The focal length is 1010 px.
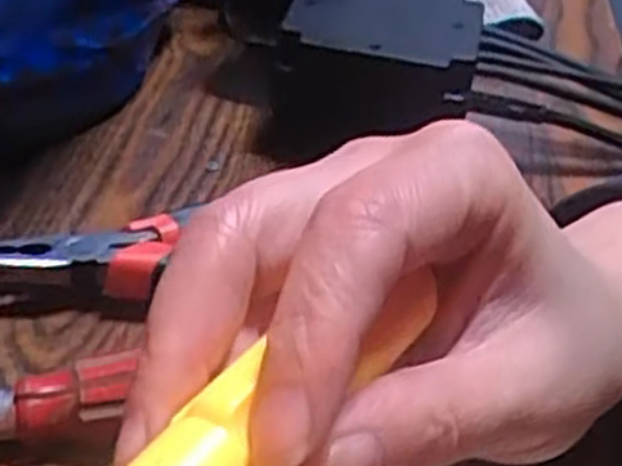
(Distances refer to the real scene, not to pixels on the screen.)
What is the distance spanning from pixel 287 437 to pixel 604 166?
29.7 cm

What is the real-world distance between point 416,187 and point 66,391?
0.139 m

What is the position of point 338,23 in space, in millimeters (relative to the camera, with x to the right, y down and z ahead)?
(11, -82, 390)

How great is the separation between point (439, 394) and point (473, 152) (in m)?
0.045

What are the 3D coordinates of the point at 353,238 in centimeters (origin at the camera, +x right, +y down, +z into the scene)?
(0.7, 0.1, 15.8)

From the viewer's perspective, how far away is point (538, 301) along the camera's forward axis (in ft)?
0.636

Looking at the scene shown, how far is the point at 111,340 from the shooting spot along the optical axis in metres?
0.316

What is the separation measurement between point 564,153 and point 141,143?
0.174m

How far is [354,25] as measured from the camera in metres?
0.392

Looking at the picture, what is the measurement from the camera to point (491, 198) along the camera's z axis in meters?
0.184

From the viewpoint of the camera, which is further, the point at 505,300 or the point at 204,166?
the point at 204,166

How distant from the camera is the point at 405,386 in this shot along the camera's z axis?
170 millimetres

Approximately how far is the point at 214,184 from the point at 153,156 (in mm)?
27

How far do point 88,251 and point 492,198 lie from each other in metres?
0.171

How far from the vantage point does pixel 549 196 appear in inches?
15.88

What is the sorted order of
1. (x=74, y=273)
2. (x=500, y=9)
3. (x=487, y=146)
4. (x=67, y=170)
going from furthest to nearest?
(x=500, y=9)
(x=67, y=170)
(x=74, y=273)
(x=487, y=146)

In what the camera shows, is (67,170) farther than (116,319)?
Yes

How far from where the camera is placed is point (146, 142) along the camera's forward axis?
1.313 feet

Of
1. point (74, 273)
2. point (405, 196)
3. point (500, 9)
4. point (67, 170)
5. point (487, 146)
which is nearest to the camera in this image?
point (405, 196)

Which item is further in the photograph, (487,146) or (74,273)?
(74,273)

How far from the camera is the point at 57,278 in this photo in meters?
0.320

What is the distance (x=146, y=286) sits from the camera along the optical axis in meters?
0.321

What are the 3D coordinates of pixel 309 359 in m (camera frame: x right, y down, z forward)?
(0.000, 0.018, 0.150)
